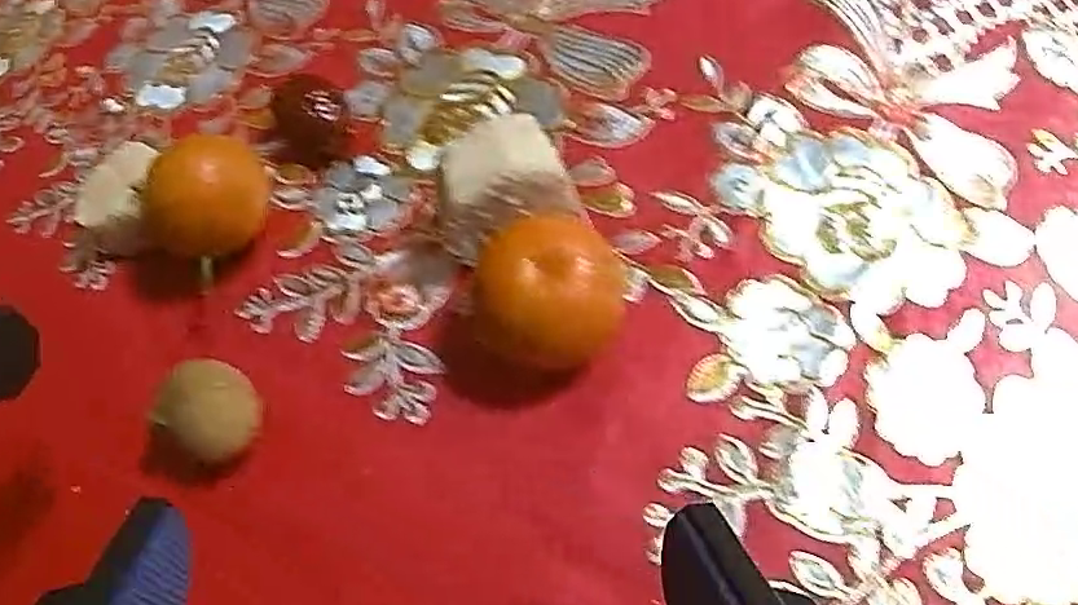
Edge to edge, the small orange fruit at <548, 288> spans 3.1 cm.
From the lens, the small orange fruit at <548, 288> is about 15.7 cm away.
